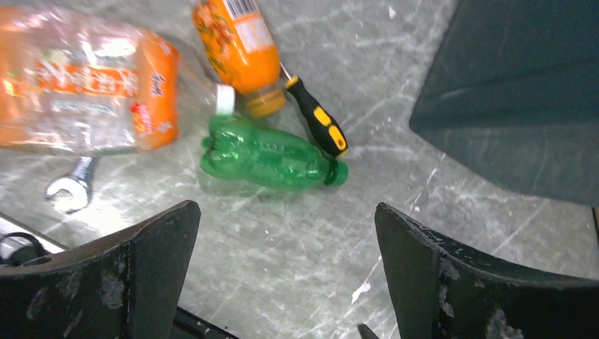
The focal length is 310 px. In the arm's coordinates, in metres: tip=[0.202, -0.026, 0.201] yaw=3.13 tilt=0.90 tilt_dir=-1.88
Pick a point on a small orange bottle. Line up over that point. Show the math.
Small orange bottle: pixel (242, 52)
Spot straight below the gripper: (235, 182)
Error right in the picture ≈ 0.003 m
Error up in the picture ≈ 0.119 m
Picture right, in the arm's axes = (cos(yaw), sin(yaw)) = (cos(3.13), sin(3.13)) = (-1.000, 0.012)
Picture up, in the arm's axes = (-sin(yaw), cos(yaw)) = (-0.012, -1.000)
Move = error right · picture right + error up · picture up = 0.003 · (-1.000, 0.012) + 0.119 · (-0.012, -1.000) = (-0.004, -0.119) m
Goal = tip + move = (0.202, -0.026) + (-0.004, -0.119) = (0.198, -0.145) m
Length of the move = √((-0.004)² + (-0.119)²) = 0.119 m
Lined up before moving (within 0.02 m)? 0.119 ≥ 0.02, so no
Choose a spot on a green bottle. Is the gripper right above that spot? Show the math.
Green bottle: pixel (258, 155)
Spot straight below the gripper: (235, 182)
Error right in the picture ≈ 0.021 m
Error up in the picture ≈ 0.026 m
Picture right, in the arm's axes = (cos(yaw), sin(yaw)) = (cos(3.13), sin(3.13)) = (-1.000, 0.012)
Picture up, in the arm's axes = (-sin(yaw), cos(yaw)) = (-0.012, -1.000)
Move = error right · picture right + error up · picture up = 0.021 · (-1.000, 0.012) + 0.026 · (-0.012, -1.000) = (-0.021, -0.026) m
Goal = tip + move = (0.202, -0.026) + (-0.021, -0.026) = (0.181, -0.052) m
Length of the move = √((-0.021)² + (-0.026)²) = 0.033 m
Lined up (within 0.02 m)? 0.033 ≥ 0.02, so no
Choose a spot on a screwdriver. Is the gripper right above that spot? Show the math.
Screwdriver: pixel (325, 130)
Spot straight below the gripper: (235, 182)
Error right in the picture ≈ 0.099 m
Error up in the picture ≈ 0.055 m
Picture right, in the arm's axes = (cos(yaw), sin(yaw)) = (cos(3.13), sin(3.13)) = (-1.000, 0.012)
Picture up, in the arm's axes = (-sin(yaw), cos(yaw)) = (-0.012, -1.000)
Move = error right · picture right + error up · picture up = 0.099 · (-1.000, 0.012) + 0.055 · (-0.012, -1.000) = (-0.100, -0.054) m
Goal = tip + move = (0.202, -0.026) + (-0.100, -0.054) = (0.102, -0.080) m
Length of the move = √((-0.100)² + (-0.054)²) = 0.114 m
Lined up (within 0.02 m)? 0.114 ≥ 0.02, so no
